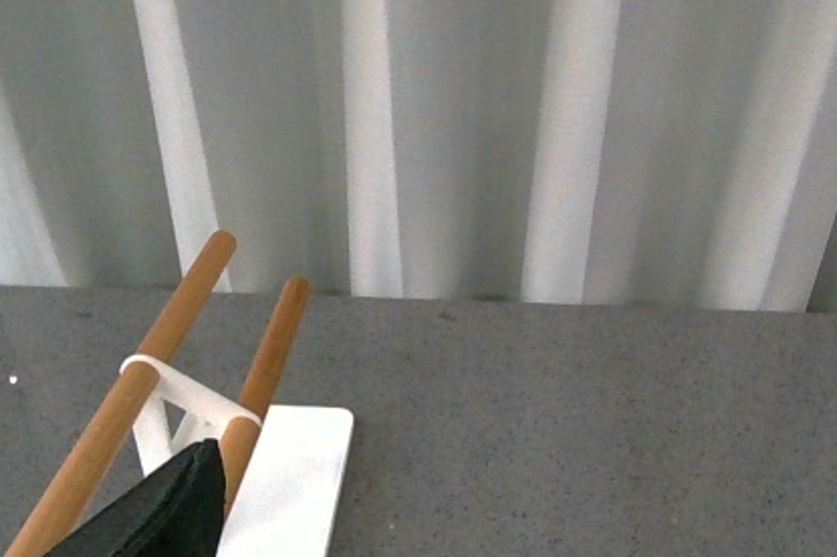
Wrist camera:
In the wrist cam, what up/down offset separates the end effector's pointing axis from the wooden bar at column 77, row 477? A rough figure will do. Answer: Down by 122 mm
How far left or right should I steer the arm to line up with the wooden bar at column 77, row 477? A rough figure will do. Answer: Left by 145 mm
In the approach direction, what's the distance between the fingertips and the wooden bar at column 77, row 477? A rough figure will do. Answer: 135 mm
